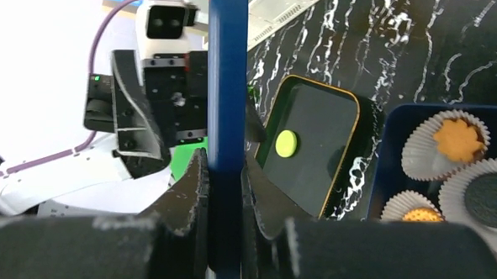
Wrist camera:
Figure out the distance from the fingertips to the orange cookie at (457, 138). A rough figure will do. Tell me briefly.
Approximately 269 millimetres.
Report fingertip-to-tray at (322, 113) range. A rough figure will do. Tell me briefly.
Around 374 millimetres, I'd say.
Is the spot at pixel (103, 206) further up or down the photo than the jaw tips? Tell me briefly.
In the photo, the spot at pixel (103, 206) appears further down.
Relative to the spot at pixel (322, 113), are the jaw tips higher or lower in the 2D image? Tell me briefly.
The jaw tips are lower in the 2D image.
